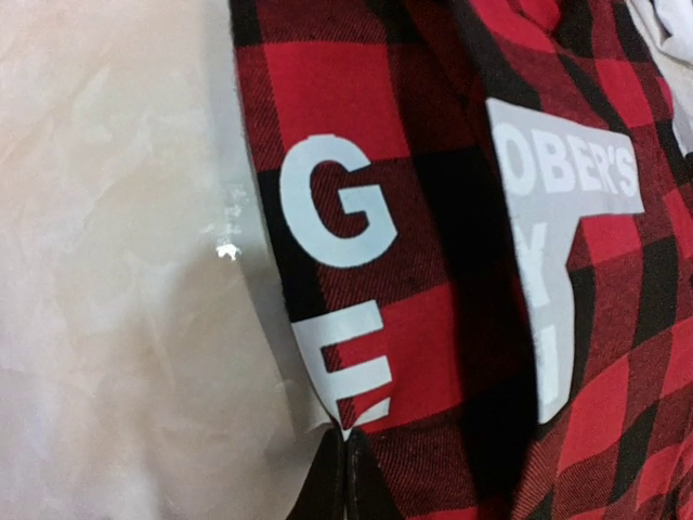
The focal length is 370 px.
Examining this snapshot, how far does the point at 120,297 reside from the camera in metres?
0.082

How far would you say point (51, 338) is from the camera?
7.5 cm

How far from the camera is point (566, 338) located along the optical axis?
0.089 m

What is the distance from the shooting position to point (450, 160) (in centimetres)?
10.6

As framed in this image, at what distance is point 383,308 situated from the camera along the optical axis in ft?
0.310

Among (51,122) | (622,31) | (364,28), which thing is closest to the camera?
(51,122)

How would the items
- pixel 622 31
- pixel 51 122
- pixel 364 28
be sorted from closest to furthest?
pixel 51 122 → pixel 364 28 → pixel 622 31

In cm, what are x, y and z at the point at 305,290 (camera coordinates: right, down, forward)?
(-0.9, 0.9, 9.1)

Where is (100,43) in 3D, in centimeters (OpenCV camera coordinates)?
(-7.6, -6.6, 8.5)

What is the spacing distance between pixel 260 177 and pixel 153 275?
3.8 centimetres

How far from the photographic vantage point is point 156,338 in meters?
0.084

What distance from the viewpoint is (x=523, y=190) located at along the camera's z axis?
0.289ft

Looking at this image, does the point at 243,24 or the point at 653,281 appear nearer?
the point at 243,24

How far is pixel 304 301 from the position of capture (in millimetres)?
90

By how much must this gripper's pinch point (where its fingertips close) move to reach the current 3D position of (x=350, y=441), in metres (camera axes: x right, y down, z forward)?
(0.001, -0.007, -0.010)

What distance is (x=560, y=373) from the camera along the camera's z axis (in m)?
0.088

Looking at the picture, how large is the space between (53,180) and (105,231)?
2.3 cm

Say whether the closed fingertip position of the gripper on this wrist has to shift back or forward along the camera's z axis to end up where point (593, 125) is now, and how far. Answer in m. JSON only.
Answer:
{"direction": "forward", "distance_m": 0.022}

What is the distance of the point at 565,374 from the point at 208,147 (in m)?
0.119

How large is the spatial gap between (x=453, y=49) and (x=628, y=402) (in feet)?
0.493

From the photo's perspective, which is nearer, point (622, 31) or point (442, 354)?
point (442, 354)

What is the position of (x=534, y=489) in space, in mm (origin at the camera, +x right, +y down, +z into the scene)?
(61, 75, 90)

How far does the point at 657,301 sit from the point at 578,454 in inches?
2.88

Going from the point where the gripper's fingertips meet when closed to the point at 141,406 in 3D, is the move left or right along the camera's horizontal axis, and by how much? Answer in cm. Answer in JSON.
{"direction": "left", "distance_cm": 5.3}

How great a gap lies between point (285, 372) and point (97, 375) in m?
0.051

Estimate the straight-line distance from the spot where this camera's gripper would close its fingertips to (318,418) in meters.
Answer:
0.011
